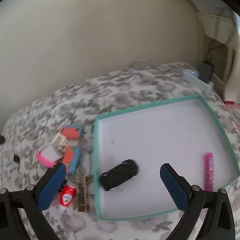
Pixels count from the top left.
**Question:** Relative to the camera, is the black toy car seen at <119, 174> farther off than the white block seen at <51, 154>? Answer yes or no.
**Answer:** No

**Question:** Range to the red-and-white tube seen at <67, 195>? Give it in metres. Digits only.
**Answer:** 0.176

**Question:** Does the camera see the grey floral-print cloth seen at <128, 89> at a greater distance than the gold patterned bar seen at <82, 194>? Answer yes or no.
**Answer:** Yes

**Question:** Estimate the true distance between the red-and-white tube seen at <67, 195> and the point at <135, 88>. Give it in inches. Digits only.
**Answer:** 14.1

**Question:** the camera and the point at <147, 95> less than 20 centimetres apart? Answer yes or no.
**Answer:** No

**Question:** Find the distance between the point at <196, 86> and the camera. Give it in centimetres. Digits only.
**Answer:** 31.1

